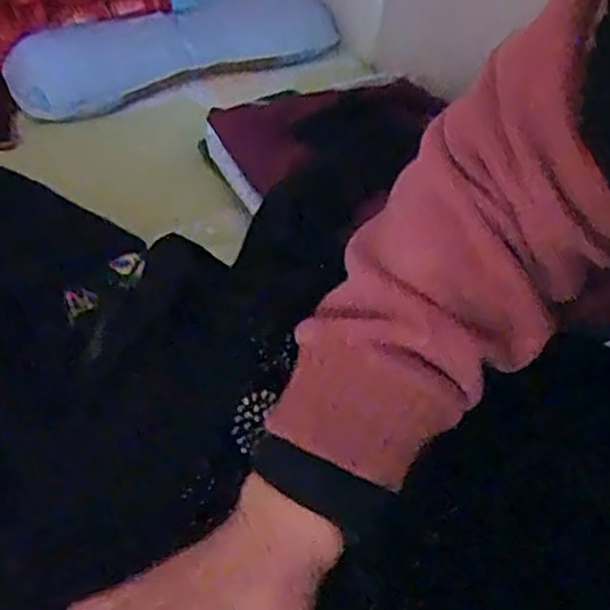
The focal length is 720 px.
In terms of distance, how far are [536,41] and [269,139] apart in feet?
1.54

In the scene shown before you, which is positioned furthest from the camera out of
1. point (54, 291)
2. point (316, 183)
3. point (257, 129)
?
point (257, 129)

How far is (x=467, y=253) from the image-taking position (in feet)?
1.01

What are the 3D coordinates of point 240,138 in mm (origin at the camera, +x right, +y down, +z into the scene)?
(-61, -160, 737)

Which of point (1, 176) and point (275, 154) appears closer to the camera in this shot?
point (1, 176)

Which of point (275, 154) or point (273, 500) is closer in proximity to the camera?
point (273, 500)

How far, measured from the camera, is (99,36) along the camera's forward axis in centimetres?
87.7

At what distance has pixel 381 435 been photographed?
309mm

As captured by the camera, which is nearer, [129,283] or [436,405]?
[436,405]

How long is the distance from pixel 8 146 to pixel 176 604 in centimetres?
65.5

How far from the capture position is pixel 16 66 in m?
0.84

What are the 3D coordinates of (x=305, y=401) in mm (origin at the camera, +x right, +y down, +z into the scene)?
(1, 44, 324)

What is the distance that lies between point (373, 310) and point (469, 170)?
7.1cm

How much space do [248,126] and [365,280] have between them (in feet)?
1.52

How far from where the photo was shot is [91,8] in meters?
0.92

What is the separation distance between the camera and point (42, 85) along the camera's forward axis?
838 millimetres

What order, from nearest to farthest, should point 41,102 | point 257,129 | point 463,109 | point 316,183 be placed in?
point 463,109 < point 316,183 < point 257,129 < point 41,102

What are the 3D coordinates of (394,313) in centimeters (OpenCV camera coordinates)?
(3.9, 0.4, 31.1)

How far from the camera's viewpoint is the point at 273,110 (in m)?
0.76

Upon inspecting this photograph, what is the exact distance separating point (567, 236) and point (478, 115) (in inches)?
2.57

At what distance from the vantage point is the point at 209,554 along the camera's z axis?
0.31 m

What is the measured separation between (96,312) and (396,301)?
0.24 meters

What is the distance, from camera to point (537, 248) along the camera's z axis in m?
0.32
